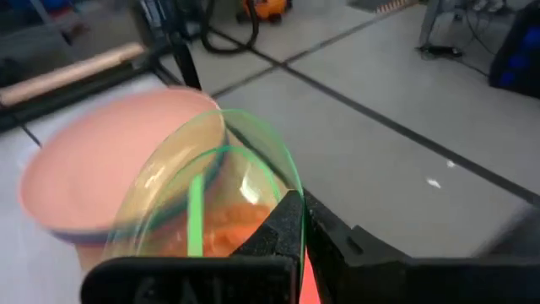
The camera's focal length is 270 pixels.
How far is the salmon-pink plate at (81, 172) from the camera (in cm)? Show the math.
Physical size ≈ 17.8 cm
Opposite edges: (39, 222), (196, 91)
Size in the image = sqrt((196 - 39)^2 + (222 - 91)^2) = 204 px
Distance = focal length * physical size / size in the image = 270 * 17.8 / 204 = 23.6 cm
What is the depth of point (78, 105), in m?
0.473
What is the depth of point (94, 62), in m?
0.541
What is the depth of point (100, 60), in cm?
54.3
